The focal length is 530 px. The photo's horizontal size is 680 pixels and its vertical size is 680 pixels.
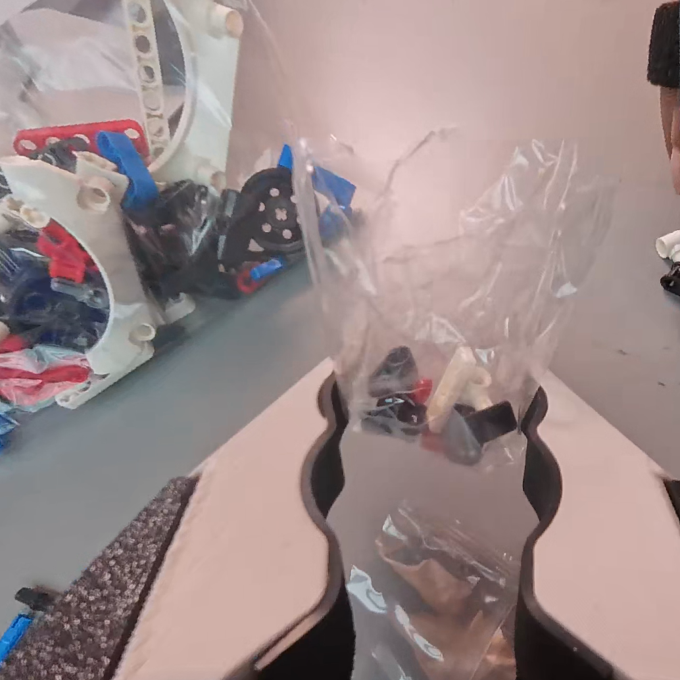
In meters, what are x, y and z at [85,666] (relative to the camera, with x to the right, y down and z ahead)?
(-0.030, 0.040, 0.066)

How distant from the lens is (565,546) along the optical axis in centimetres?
7.1

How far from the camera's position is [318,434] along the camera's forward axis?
105 mm

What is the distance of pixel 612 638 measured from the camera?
0.186 ft

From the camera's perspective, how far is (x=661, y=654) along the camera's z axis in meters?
0.054

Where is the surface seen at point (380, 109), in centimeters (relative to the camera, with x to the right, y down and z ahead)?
(2.3, -10.5, 26.9)

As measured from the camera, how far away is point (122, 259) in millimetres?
199

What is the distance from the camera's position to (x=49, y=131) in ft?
0.699

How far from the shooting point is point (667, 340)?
16.6 cm

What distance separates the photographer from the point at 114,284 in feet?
0.647

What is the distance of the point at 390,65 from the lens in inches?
11.16

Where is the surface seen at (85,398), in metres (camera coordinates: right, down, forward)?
(-0.092, 0.025, 0.221)
